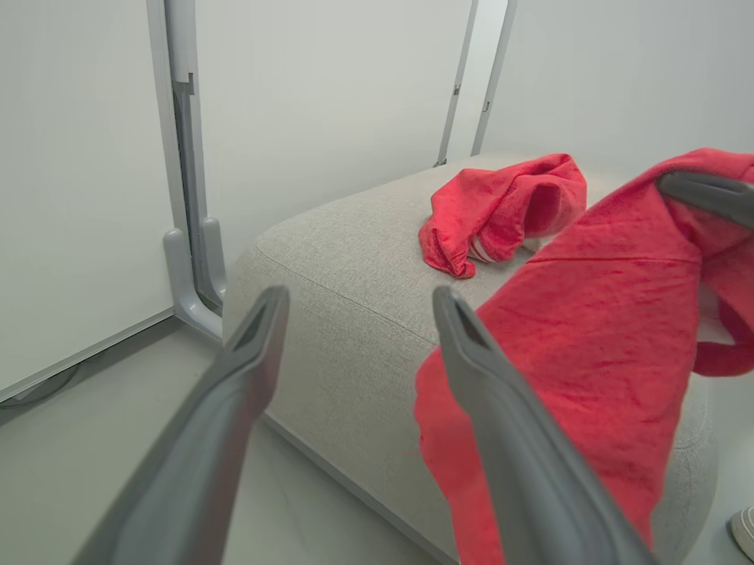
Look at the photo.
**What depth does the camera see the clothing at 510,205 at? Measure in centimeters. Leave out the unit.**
39.8

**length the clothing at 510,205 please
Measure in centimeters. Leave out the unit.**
21.1

